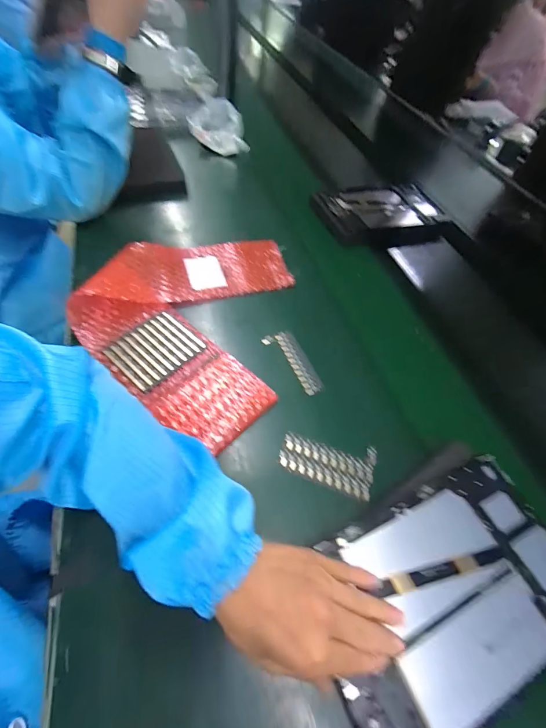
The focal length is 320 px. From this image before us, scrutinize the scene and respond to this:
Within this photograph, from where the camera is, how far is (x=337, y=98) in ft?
4.020

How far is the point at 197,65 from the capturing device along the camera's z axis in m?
0.989

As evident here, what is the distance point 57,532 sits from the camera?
0.938ft

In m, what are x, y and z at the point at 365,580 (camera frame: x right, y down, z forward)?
(0.075, 0.175, 0.259)

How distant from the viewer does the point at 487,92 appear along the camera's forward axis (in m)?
1.140

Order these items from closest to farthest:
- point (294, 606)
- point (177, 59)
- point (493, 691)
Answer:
point (294, 606)
point (493, 691)
point (177, 59)

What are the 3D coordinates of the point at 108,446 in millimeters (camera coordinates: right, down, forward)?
(-127, 64, 249)

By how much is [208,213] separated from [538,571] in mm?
913

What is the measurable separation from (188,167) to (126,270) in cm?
43.9

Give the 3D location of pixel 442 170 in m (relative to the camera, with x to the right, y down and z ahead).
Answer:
(0.580, -0.663, 1.099)

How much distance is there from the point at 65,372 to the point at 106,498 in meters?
0.108

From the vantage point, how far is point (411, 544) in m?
0.290

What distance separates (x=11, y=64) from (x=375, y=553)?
2.922 ft

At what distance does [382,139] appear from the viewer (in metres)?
1.175

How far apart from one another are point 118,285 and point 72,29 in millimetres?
370

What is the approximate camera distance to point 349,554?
280 millimetres

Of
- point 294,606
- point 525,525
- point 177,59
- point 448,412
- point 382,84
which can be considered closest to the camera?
point 294,606

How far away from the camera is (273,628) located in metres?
0.208

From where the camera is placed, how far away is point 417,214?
0.651 m

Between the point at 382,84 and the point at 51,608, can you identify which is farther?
the point at 382,84

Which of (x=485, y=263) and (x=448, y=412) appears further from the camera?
(x=485, y=263)

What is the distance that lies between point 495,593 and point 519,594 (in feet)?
0.067

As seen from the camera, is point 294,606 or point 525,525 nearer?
point 294,606
